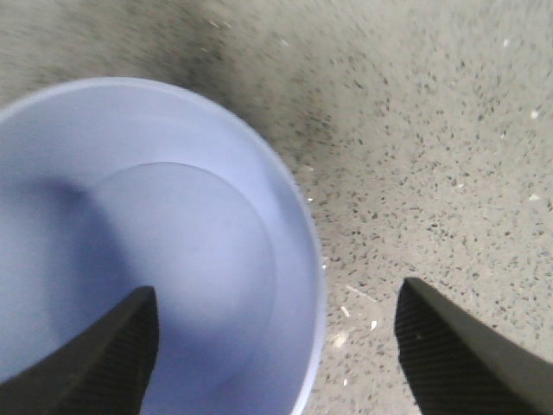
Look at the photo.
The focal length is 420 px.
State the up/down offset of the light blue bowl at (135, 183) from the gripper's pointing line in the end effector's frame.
0.006 metres up.

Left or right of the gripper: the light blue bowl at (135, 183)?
Left.

